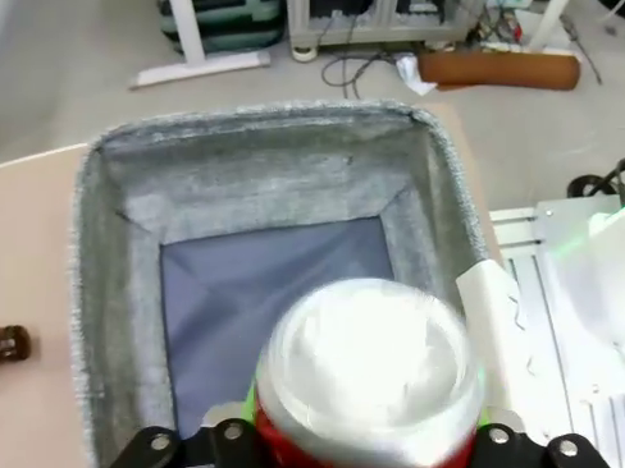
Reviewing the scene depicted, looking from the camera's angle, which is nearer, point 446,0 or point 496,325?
point 496,325

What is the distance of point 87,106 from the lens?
4.672 feet

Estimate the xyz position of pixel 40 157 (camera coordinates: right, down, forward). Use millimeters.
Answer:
(-246, -72, 368)

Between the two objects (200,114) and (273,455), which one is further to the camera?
(200,114)

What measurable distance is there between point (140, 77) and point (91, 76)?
0.727 feet

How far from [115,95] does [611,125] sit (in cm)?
172.4

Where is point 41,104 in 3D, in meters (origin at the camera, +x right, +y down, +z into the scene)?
(-0.977, -0.480, 1.439)

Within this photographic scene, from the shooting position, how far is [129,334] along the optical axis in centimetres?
28.0

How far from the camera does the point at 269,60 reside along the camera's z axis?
1463mm

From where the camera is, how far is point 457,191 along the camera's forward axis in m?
0.257

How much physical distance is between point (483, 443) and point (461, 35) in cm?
155.9

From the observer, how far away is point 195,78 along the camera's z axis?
4.745 ft

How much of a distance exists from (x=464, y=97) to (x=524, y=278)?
1.084 m

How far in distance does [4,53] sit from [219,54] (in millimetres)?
1005

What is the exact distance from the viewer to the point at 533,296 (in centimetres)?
46.8

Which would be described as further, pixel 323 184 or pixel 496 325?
pixel 323 184

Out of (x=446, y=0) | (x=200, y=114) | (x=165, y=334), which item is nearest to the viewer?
(x=200, y=114)

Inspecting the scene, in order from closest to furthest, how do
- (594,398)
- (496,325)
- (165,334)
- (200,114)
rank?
1. (496,325)
2. (200,114)
3. (165,334)
4. (594,398)

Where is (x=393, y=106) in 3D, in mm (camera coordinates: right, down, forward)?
(49, -78, 272)

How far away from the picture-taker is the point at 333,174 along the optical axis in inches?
12.93

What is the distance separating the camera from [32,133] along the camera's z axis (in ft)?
4.573

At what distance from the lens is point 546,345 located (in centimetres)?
44.7
